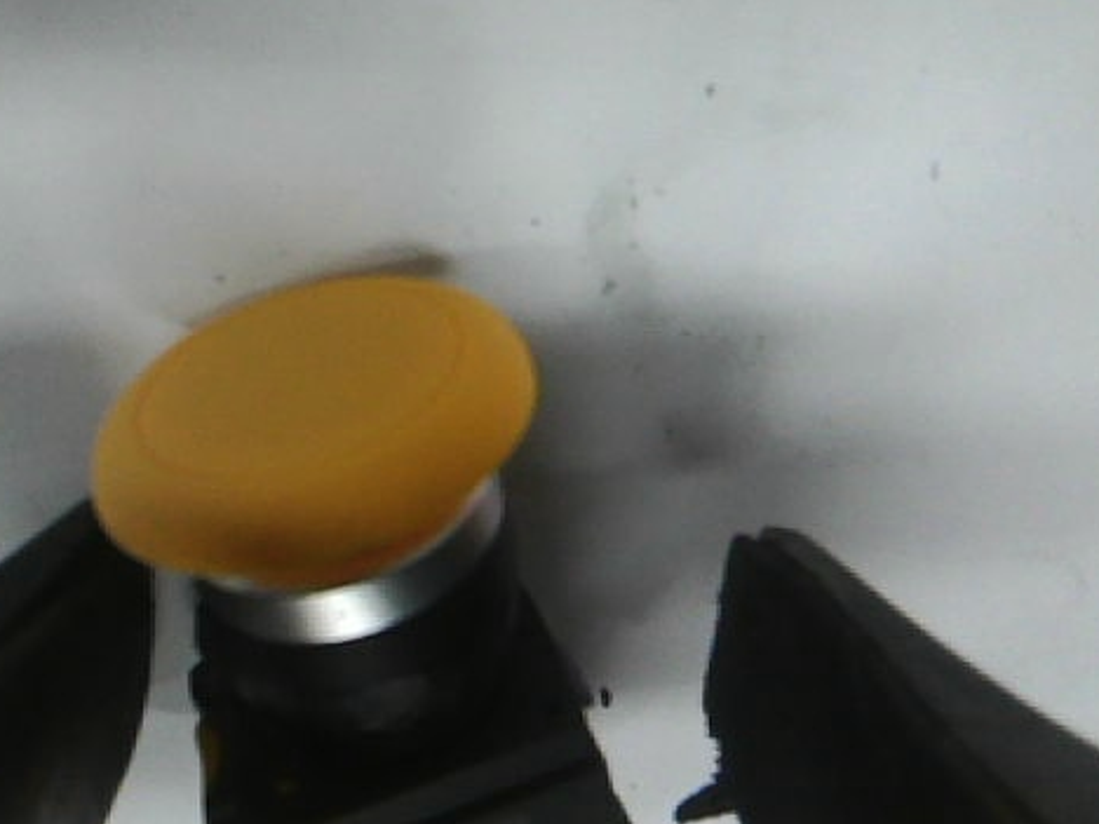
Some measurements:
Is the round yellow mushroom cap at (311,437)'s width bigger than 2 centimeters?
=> yes
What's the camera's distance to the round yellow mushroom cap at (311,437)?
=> 3.7 inches
